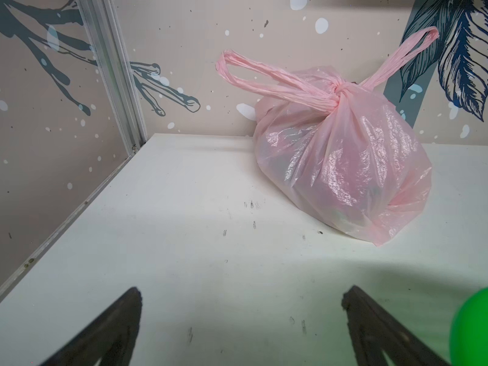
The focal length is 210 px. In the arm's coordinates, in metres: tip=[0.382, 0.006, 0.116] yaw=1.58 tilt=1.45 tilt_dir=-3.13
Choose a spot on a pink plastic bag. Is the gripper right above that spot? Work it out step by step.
Pink plastic bag: pixel (340, 153)
Where the gripper would land: below the picture
Offset right in the picture ≈ 0.108 m
Offset up in the picture ≈ 0.154 m
Picture right, in the arm's axes = (cos(yaw), sin(yaw)) = (cos(1.58), sin(1.58)) = (-0.009, 1.000)
Picture up, in the arm's axes = (-sin(yaw), cos(yaw)) = (-1.000, -0.009)
Move = offset right × picture right + offset up × picture up = 0.108 × (-0.009, 1.000) + 0.154 × (-1.000, -0.009) = (-0.155, 0.107) m
Target = tip + move = (0.382, 0.006) + (-0.155, 0.107) = (0.227, 0.113) m
Distance to move = √((-0.155)² + 0.107²) = 0.188 m
Lined up (within 0.02 m)? 0.188 ≥ 0.02, so no
